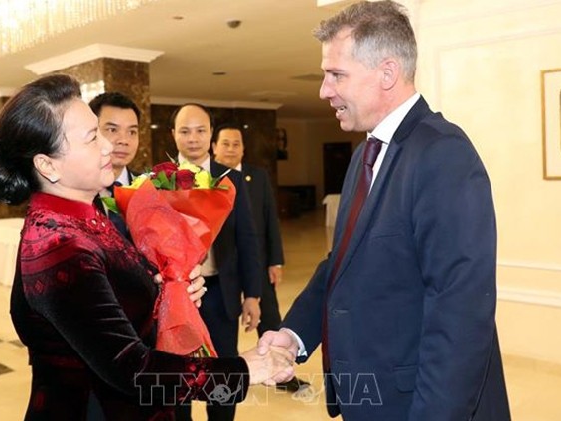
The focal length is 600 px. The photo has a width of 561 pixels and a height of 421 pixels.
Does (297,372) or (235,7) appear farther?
(235,7)

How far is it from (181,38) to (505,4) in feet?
13.8

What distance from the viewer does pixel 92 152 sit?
1.52m

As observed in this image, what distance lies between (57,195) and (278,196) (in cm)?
1676

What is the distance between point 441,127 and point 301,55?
789 cm

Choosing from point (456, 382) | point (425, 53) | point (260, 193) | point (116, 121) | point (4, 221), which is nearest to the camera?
point (456, 382)

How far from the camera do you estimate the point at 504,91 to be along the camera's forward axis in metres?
4.86

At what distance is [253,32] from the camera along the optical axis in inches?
291

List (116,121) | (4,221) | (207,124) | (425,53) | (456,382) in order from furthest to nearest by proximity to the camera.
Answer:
(4,221) → (425,53) → (207,124) → (116,121) → (456,382)

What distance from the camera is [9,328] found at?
6.35 m

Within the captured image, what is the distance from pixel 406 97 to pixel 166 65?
8585mm

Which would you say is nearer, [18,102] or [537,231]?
[18,102]

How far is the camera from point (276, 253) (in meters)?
4.38

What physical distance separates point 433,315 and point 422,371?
0.14 m

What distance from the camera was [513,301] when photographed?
4926 mm

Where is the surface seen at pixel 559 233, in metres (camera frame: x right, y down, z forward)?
(2.13, 0.18, 4.65)

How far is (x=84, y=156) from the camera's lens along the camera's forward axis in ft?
4.94

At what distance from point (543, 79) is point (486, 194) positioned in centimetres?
372

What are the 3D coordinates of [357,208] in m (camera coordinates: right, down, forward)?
(0.21, -0.01, 1.63)

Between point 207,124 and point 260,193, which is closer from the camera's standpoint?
point 207,124

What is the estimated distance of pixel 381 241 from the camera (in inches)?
57.9

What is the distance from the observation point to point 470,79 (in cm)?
504

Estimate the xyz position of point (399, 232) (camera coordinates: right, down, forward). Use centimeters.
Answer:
(29, 5, 145)
